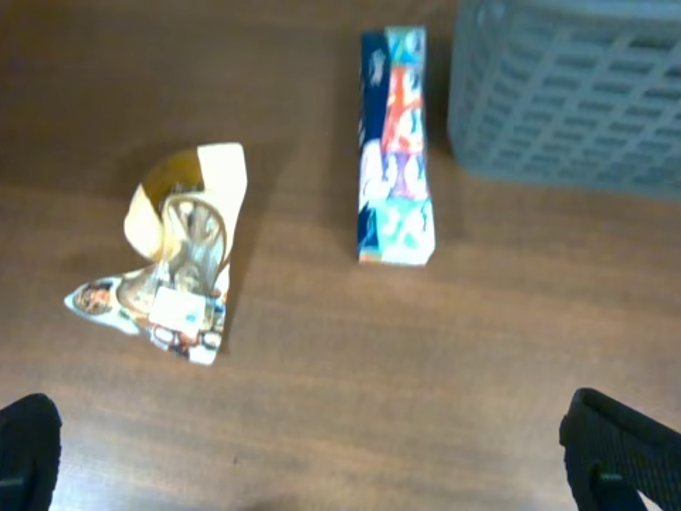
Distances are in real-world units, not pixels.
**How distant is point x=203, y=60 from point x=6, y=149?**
25.9 cm

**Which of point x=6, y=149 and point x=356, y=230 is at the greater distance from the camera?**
point x=6, y=149

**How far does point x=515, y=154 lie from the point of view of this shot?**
45.7 cm

